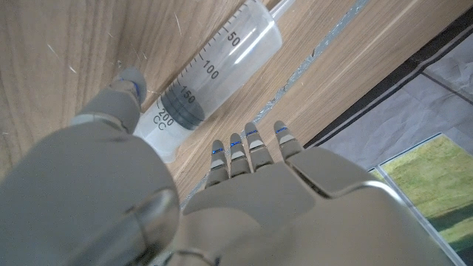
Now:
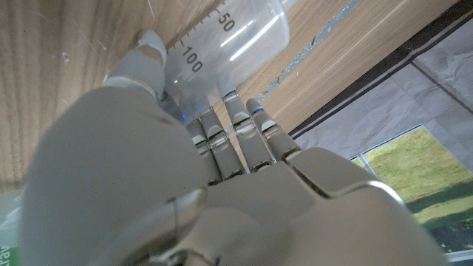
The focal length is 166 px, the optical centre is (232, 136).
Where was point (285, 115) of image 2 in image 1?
[296, 126]
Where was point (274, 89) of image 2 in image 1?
[281, 98]
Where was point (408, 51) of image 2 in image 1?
[417, 62]
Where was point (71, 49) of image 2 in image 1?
[124, 58]
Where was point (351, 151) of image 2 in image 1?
[368, 163]
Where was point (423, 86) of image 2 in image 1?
[437, 95]
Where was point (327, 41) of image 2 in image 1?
[326, 53]
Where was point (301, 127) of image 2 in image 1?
[314, 140]
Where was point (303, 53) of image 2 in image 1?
[305, 64]
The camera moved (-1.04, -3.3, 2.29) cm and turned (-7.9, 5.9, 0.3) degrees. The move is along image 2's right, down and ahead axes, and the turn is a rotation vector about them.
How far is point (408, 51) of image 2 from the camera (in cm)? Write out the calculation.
Match in image 1: (417, 62)
Lens distortion: small, but non-square pixels can throw off triangulation
Estimated depth ≈ 34.2 cm
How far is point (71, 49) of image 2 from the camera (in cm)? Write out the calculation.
Match in image 1: (124, 58)
Lens distortion: small, but non-square pixels can throw off triangulation
Estimated depth ≈ 10.6 cm
